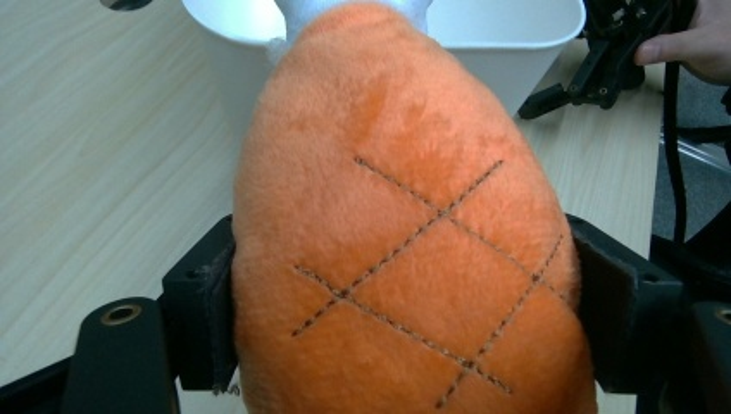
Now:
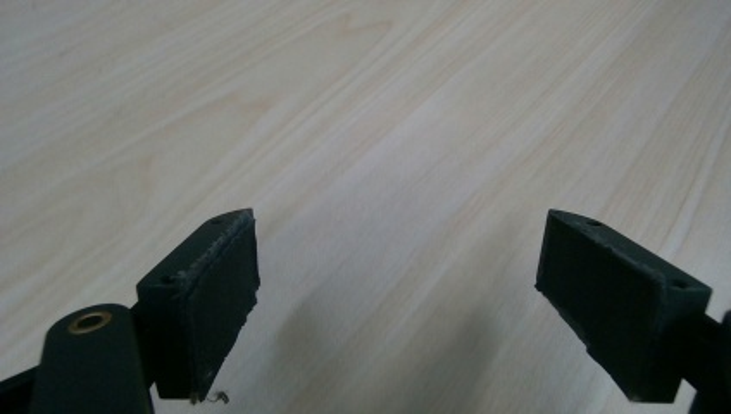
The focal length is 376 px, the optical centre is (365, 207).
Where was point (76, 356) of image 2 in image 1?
on the gripper
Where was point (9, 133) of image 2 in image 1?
out of view
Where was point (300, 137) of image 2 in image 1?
out of view
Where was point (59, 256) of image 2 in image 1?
out of view
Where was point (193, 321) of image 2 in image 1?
on the gripper
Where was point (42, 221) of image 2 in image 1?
out of view
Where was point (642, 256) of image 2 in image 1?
on the gripper
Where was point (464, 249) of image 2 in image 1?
out of view
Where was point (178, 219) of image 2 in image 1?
out of view
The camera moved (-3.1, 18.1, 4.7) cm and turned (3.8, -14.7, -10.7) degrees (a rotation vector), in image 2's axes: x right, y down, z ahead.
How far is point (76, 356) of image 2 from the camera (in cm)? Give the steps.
Match in image 1: it moves with the camera, so can't triangulate
Depth by eye ≈ 5.4 cm
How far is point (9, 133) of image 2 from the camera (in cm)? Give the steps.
Match in image 1: out of view, so can't triangulate
Depth by eye ≈ 16.5 cm
